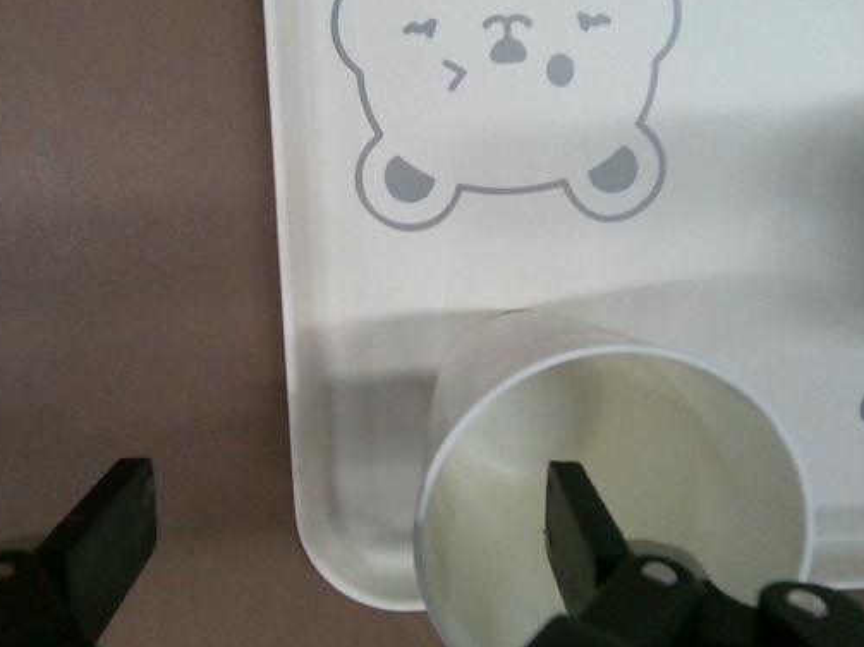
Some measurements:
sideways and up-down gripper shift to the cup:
Right 91 mm; up 2 mm
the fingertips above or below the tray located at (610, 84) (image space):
Below
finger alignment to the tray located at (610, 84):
Right 76 mm; up 107 mm
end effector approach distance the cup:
15 mm
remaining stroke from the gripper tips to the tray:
45 mm
